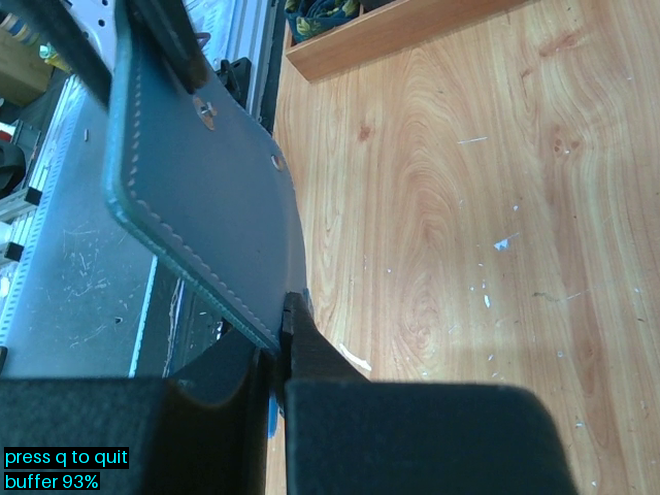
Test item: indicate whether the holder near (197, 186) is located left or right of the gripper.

left

